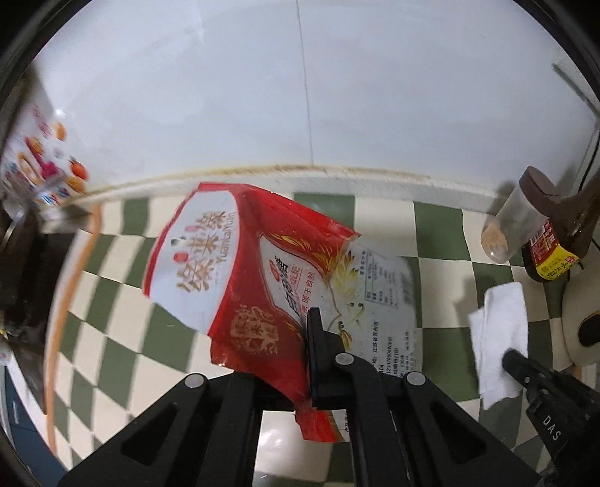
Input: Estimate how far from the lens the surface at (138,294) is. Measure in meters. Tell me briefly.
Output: From where the picture was taken, the surface at (138,294) is about 0.330 m away.
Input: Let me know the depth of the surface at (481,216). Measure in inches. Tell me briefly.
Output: The surface at (481,216) appears at a camera distance of 13.9 in.
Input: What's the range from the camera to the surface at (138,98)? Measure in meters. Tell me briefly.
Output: Seen from the camera, the surface at (138,98) lies at a depth of 0.244 m.
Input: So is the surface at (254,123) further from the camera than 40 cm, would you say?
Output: no
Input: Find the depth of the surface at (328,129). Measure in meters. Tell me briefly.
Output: The z-distance from the camera to the surface at (328,129) is 0.307 m.
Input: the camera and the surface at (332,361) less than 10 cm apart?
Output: yes
